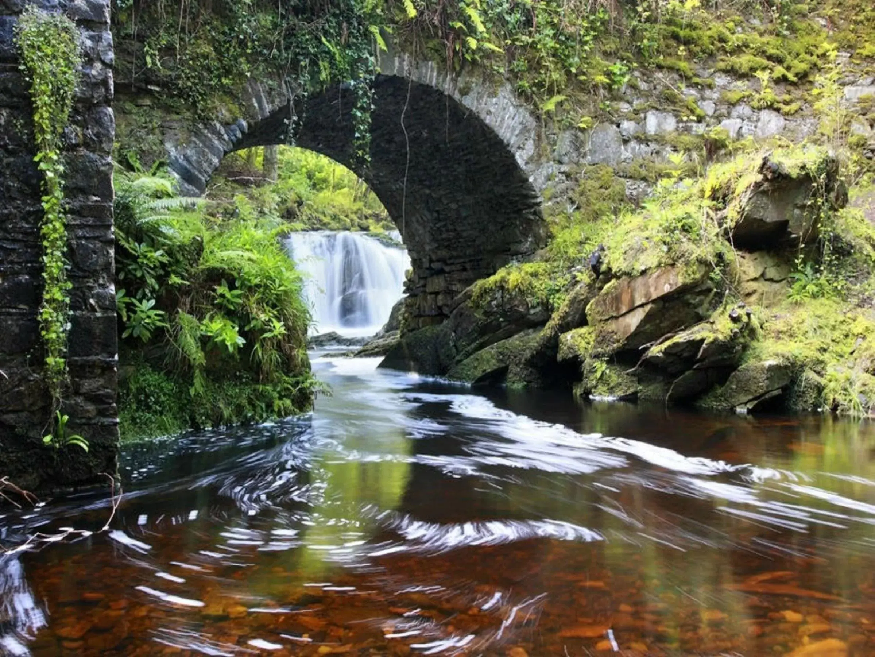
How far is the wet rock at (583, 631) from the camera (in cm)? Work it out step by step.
Edges: (559, 632), (607, 631)
Physical size ≈ 13.9 cm
Size in pixels = √((607 − 559)² + (632 − 631)²) = 48 px
Focal length ≈ 640 px
Distance = focal length × physical size ÷ size in pixels = 640 × 13.9 ÷ 48 = 185.3 cm
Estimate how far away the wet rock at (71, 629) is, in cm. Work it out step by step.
Edges: (58, 628), (90, 627)
Physical size ≈ 9.2 cm
Size in pixels = √((90 − 58)² + (628 − 627)²) = 32 px
Distance = focal length × physical size ÷ size in pixels = 640 × 9.2 ÷ 32 = 184.0 cm
